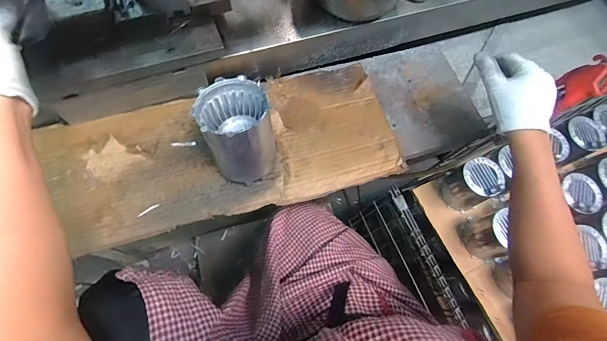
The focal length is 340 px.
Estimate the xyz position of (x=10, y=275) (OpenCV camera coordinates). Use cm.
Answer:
(-23.4, 8.4, 28.0)

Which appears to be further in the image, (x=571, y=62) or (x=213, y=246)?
(x=213, y=246)

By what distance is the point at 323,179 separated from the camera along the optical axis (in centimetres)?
51.1

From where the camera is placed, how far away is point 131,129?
52.3cm

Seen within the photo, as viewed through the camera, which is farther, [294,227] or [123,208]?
[294,227]

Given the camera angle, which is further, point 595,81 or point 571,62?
point 571,62

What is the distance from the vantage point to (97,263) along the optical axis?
107.9 centimetres

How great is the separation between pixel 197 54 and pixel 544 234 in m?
0.506

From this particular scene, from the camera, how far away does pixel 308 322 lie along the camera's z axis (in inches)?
20.56

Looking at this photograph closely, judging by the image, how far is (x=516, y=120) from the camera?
432 mm

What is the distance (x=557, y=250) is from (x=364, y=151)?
27.4 cm

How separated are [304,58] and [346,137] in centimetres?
17.0

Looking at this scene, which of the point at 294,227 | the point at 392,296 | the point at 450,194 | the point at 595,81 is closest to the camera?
the point at 595,81

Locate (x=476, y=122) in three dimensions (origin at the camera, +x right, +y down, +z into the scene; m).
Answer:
(0.292, -0.081, 0.565)

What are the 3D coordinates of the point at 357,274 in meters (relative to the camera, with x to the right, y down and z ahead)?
(0.090, 0.173, 0.570)

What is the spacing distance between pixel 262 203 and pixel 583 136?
717mm

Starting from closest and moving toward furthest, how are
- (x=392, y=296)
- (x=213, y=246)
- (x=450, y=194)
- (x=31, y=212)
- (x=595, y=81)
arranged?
(x=31, y=212) < (x=595, y=81) < (x=392, y=296) < (x=450, y=194) < (x=213, y=246)

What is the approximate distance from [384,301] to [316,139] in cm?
27.5

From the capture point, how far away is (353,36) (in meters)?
0.593

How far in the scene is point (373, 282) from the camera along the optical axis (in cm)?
56.2

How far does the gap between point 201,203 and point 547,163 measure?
459mm

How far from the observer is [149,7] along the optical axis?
18.05 inches

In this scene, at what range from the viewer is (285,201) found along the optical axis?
1.639ft
